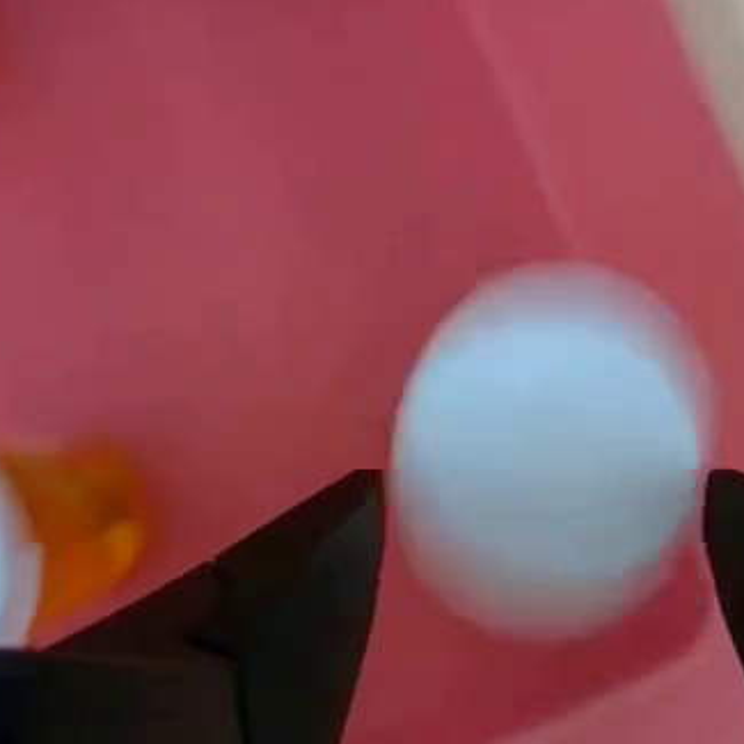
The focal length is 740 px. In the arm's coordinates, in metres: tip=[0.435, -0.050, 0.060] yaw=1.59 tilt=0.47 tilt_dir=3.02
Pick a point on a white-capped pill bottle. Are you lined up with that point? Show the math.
White-capped pill bottle: pixel (543, 452)
Spot straight below the gripper: (551, 505)
Offset right in the picture: about -0.002 m
Offset up in the picture: about 0.008 m
Picture right, in the arm's axes = (cos(yaw), sin(yaw)) = (cos(1.59), sin(1.59)) = (-0.019, 1.000)
Picture up, in the arm's axes = (-sin(yaw), cos(yaw)) = (-1.000, -0.019)
Move = offset right * picture right + offset up * picture up = -0.002 * (-0.019, 1.000) + 0.008 * (-1.000, -0.019) = (-0.008, -0.002) m
Goal = tip + move = (0.435, -0.050) + (-0.008, -0.002) = (0.427, -0.052) m
Distance to move = sqrt((-0.008)^2 + (-0.002)^2) = 0.008 m
Lined up (within 0.02 m)? 0.008 < 0.02, so yes
